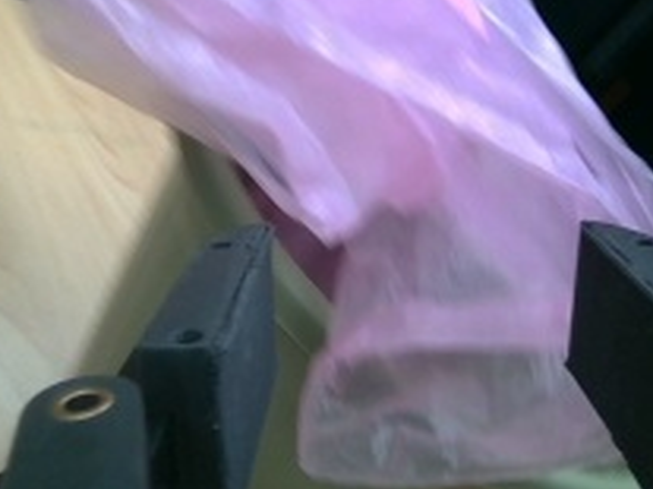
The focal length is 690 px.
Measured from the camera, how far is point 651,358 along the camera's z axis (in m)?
0.08

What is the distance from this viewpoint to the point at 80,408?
0.220ft

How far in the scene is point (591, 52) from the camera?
193.4cm

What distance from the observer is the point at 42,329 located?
1.153ft

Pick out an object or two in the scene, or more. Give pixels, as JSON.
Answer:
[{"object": "bag", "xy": [443, 358]}]

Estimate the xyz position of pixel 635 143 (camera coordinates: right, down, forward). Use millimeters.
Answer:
(835, -272, 1790)

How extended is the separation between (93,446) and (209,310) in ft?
0.07

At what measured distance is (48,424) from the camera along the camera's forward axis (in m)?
0.06

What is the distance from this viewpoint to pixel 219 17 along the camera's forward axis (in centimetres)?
12.2

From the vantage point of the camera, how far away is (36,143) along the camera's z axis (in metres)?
0.44

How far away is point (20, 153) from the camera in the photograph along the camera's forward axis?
42.6 cm

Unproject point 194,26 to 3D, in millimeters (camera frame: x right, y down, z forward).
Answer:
(-23, -39, 123)
